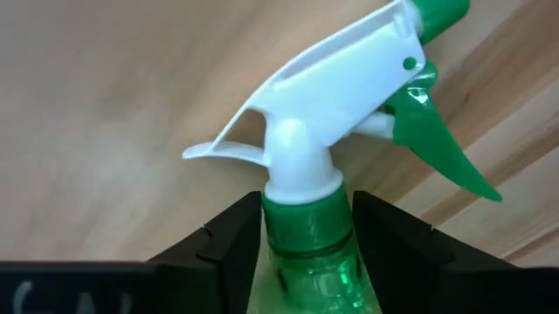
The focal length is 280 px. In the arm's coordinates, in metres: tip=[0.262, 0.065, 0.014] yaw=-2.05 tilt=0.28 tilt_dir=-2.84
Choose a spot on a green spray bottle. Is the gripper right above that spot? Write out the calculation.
Green spray bottle: pixel (327, 188)
Going straight down, the gripper lands at: (307, 208)
Error right in the image ≈ 0.003 m
Error up in the image ≈ 0.018 m
Image right, in the arm's axes = (cos(yaw), sin(yaw)) = (cos(-2.05), sin(-2.05)) = (-0.461, -0.887)
Image up, in the arm's axes = (-sin(yaw), cos(yaw)) = (0.887, -0.461)
Move = error right × image right + error up × image up = 0.003 × (-0.461, -0.887) + 0.018 × (0.887, -0.461) = (0.015, -0.011) m
Target = tip + move = (0.262, 0.065) + (0.015, -0.011) = (0.277, 0.054) m
Length of the move = √(0.015² + (-0.011)²) = 0.019 m
Lined up (within 0.02 m)? 0.019 < 0.02, so yes
